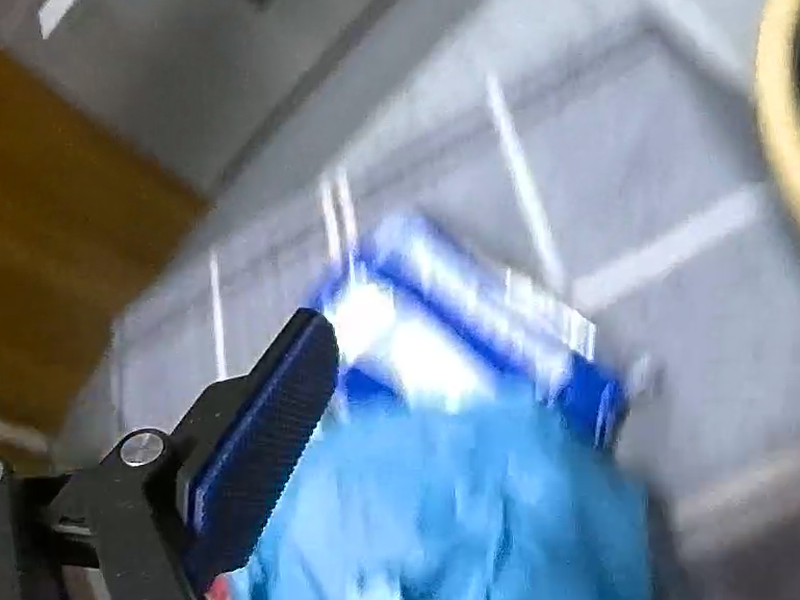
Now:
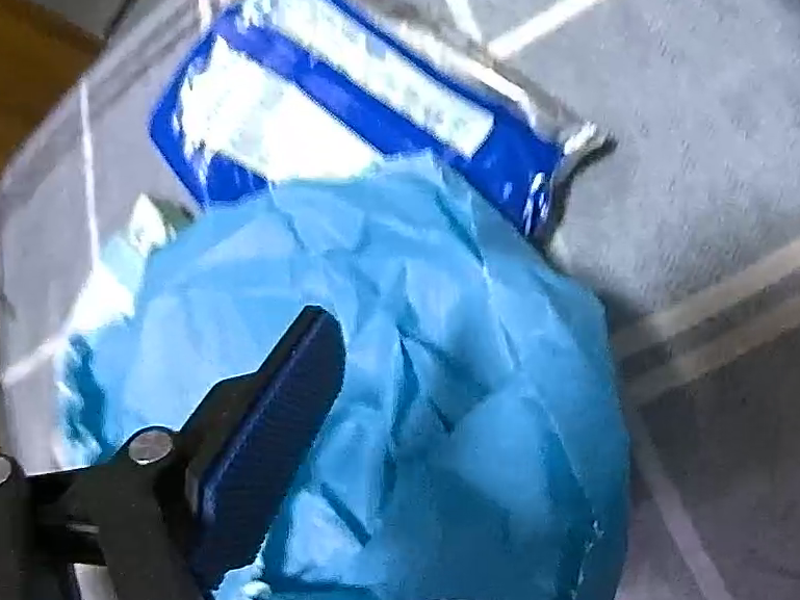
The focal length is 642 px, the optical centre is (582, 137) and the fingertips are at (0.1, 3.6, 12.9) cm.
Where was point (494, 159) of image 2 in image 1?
[573, 390]
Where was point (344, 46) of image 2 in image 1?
[458, 291]
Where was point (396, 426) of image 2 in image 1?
[495, 572]
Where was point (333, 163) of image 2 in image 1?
[447, 383]
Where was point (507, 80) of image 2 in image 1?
[584, 326]
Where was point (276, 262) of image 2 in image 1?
[409, 460]
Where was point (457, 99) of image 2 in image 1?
[545, 346]
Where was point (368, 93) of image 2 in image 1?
[476, 336]
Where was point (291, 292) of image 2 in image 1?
[419, 480]
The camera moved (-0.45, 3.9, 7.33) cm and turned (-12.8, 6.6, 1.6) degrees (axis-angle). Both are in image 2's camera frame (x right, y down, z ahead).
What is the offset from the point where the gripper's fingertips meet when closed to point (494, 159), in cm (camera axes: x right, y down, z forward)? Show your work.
Same point in image 1: (573, 390)
Lens distortion: too large to triangulate
Estimated depth: about 19.7 cm
Right of the camera = (x - centre x) * depth / focal length = (494 - 582) * 19.7 / 642 = -2.7 cm
Down from the camera = (y - centre y) * depth / focal length = (159 - 137) * 19.7 / 642 = 0.7 cm
Offset = (right, down, depth) - fingertips = (-2.7, 0.7, 19.7) - (0.1, 3.6, 12.9) = (-2.8, -2.9, 6.8) cm
Would closing now pinch that exact spot? no
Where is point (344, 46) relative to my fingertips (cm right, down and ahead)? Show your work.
Same point in image 1: (458, 291)
Lens distortion: too large to triangulate
Estimated depth: about 21.8 cm
Right of the camera: about -8.5 cm
Down from the camera: about -3.3 cm
Offset = (right, down, depth) - fingertips = (-8.5, -3.3, 21.8) - (0.1, 3.6, 12.9) = (-8.6, -6.9, 8.9) cm
Would closing now pinch that exact spot? no
